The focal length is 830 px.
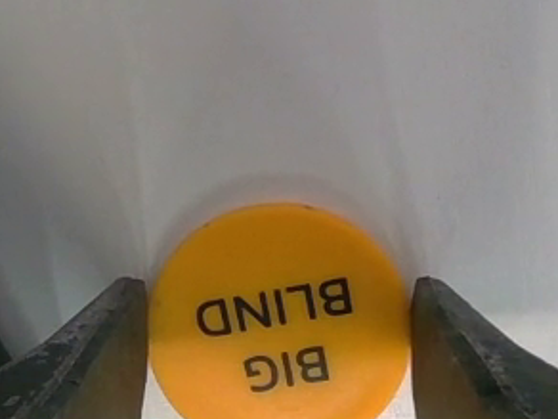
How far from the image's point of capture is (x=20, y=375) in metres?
0.097

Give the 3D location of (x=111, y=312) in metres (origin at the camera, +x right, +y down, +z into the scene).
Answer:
(-0.024, 0.015, 0.121)

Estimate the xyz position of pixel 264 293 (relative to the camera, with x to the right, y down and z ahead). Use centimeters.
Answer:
(-0.2, 1.5, 14.5)

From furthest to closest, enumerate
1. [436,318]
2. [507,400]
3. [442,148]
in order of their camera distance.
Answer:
[442,148] → [436,318] → [507,400]

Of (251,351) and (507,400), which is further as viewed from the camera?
(251,351)

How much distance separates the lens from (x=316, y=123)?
0.142m

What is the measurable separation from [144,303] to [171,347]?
12 mm

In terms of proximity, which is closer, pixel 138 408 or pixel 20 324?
pixel 138 408

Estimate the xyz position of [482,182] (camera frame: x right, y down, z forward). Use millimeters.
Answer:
(36, -5, 144)

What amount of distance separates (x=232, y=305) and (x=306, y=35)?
48 mm

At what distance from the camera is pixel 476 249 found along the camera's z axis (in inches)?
5.81

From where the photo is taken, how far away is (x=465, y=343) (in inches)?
4.29

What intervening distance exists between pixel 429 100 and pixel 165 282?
0.182 feet

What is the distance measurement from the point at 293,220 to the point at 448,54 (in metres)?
0.039

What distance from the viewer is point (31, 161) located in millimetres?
144

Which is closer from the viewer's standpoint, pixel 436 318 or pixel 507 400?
pixel 507 400

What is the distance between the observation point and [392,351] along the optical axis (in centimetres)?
14.8

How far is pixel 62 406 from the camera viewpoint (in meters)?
0.088

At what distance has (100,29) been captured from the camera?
138 mm

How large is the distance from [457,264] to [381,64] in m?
0.039

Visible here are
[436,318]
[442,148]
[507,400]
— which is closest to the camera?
[507,400]

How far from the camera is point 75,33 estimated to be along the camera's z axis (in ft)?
0.453

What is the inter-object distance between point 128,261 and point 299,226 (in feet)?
0.104
